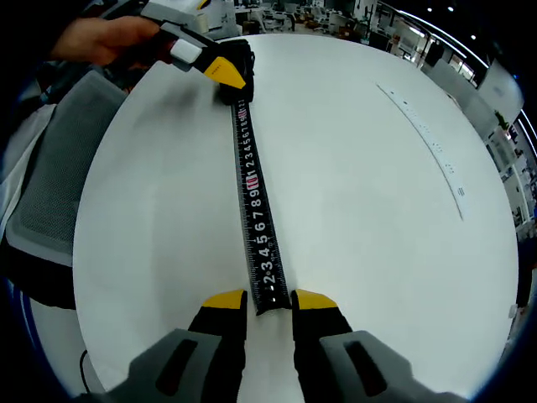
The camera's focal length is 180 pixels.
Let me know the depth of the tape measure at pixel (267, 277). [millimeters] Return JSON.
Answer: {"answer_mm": 119}
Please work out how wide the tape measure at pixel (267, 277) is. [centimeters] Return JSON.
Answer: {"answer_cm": 2.4}
